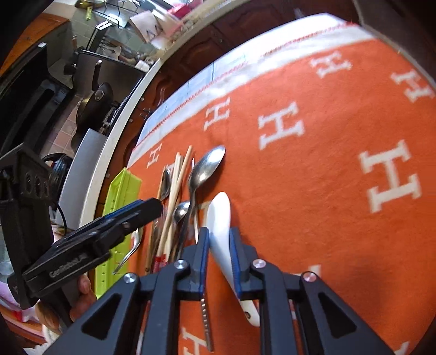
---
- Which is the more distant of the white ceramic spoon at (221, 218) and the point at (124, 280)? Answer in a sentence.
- The white ceramic spoon at (221, 218) lies farther out.
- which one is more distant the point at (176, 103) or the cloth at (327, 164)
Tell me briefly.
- the point at (176, 103)
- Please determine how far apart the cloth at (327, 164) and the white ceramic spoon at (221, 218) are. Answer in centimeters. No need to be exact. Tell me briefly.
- About 9 cm.
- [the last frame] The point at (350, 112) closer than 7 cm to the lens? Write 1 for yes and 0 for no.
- 0
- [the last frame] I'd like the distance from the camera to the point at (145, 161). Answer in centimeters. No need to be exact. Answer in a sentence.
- It's roughly 36 cm from the lens.
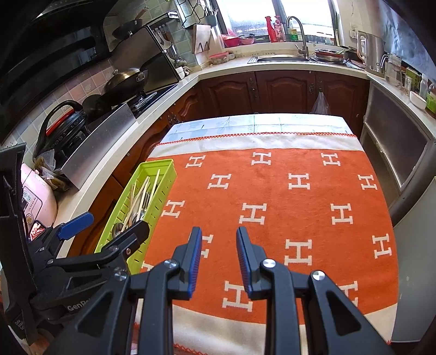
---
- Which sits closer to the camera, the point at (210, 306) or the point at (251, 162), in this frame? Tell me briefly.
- The point at (210, 306), it seems.
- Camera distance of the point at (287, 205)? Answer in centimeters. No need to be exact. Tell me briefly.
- Roughly 29 cm.
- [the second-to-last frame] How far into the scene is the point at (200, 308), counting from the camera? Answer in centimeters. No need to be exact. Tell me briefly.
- Close to 13 cm.
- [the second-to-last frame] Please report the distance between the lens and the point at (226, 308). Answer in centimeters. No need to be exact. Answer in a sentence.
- I'd say 12 cm.
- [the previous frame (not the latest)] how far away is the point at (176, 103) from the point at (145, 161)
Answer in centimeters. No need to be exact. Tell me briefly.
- Around 17 cm.
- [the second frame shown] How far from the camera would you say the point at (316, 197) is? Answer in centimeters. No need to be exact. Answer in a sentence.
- I'd say 28 cm.
